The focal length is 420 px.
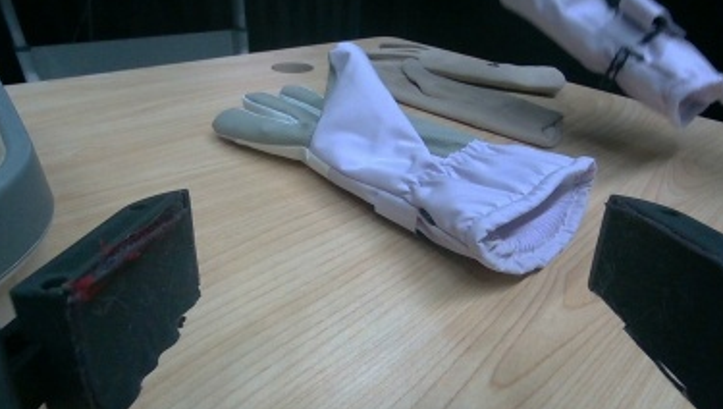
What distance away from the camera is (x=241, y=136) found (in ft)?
0.945

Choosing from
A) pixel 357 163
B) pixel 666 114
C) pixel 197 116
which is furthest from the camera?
pixel 197 116

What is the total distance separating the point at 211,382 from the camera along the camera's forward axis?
0.142m

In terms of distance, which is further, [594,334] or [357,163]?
[357,163]

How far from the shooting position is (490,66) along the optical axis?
0.483 metres

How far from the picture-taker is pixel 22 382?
52 mm

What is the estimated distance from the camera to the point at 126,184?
24.6 cm

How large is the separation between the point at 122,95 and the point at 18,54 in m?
0.939

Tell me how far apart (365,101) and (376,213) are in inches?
2.69

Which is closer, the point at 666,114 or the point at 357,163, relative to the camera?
the point at 357,163

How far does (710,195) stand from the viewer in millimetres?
283

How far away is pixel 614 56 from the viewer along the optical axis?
0.948 ft

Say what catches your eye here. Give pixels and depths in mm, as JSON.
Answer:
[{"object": "grey-tan glove", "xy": [484, 87], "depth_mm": 455}]

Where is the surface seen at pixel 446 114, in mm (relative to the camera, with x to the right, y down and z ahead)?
(77, -82, 379)

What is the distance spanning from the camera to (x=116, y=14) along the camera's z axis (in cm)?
110.2

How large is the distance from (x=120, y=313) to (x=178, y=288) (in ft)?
0.058

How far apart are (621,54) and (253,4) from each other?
117.0cm

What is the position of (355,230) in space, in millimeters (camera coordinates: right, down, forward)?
(-3, 14, 223)
